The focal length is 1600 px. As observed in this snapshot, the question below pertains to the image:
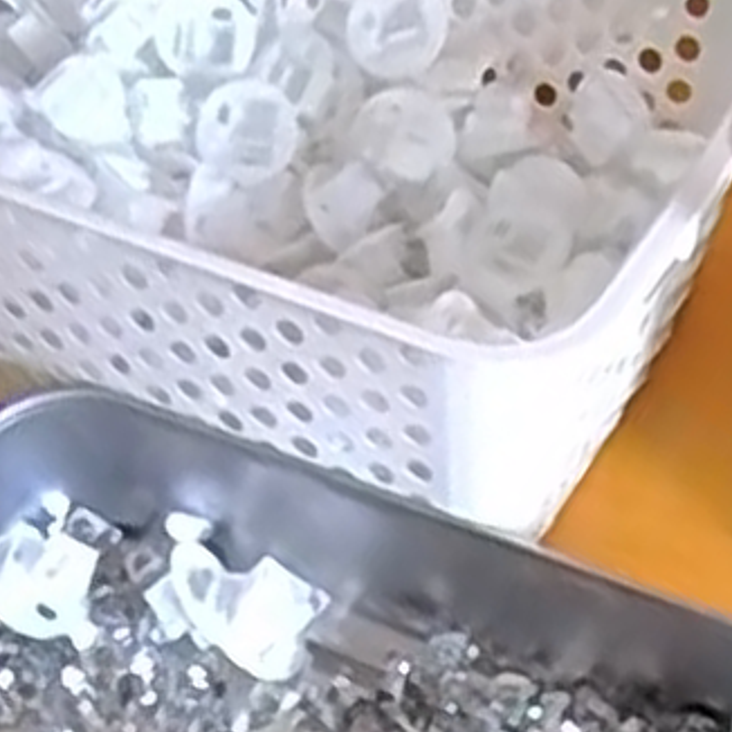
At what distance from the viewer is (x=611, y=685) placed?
42.4 cm

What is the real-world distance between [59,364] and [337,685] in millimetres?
121

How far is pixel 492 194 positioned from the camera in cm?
51.8

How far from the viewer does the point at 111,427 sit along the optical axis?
455 millimetres

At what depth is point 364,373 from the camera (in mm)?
390

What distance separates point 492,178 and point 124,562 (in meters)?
0.173

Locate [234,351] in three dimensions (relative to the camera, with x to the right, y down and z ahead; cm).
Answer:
(-3.4, -0.4, 40.8)

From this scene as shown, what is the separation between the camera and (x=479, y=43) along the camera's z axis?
54.6 centimetres

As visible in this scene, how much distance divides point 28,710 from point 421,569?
0.379ft

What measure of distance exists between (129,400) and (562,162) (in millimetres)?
172

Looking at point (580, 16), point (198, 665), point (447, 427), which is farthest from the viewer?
point (580, 16)

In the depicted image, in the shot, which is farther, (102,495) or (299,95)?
(299,95)

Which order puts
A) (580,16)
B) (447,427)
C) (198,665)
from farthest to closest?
(580,16) > (198,665) > (447,427)

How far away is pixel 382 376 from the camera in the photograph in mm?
389

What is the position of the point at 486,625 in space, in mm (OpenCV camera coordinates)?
(34, 73, 446)

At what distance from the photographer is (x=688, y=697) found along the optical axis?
1.360 ft

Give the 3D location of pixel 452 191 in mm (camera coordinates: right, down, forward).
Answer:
(27, -55, 517)

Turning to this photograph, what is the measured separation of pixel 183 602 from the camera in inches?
16.75

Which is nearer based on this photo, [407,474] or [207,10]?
[407,474]

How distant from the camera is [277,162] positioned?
516mm

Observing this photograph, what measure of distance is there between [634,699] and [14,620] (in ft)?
0.559

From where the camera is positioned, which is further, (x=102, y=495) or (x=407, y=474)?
(x=102, y=495)

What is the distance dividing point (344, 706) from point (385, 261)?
0.157m
